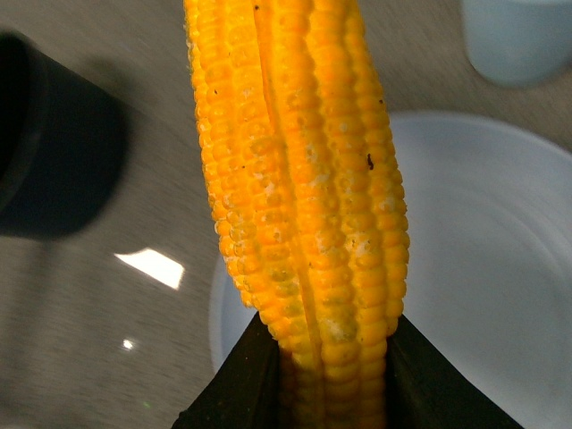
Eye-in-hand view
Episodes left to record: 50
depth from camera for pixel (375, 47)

about 0.261 m

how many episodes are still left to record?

There are 50 episodes left to record.

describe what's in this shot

A black gripper holds a yellow ear of corn above a grayish surface with a white plate, a dark cylindrical container and part of a pale blue item.

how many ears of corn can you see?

There is one ear of corn.

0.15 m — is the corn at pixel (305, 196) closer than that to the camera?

yes

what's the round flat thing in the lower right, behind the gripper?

It looks like a white plate.

